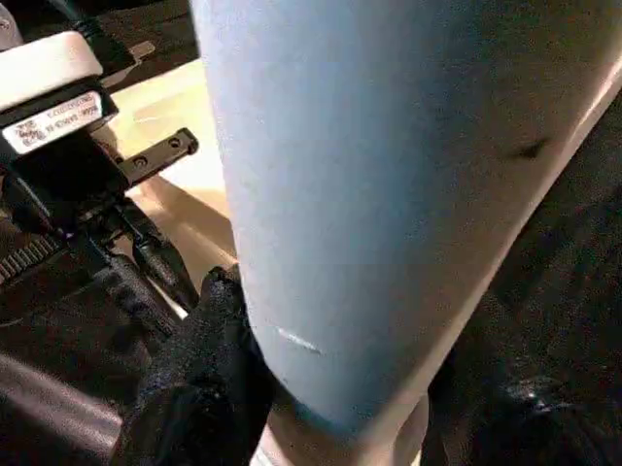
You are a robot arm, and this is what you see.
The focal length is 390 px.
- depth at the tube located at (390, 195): 4.3 cm.
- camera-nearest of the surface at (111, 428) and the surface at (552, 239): The surface at (111, 428).
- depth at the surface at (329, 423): 7.6 cm.
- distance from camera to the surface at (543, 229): 24.5 cm.
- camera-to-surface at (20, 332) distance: 22.3 cm.
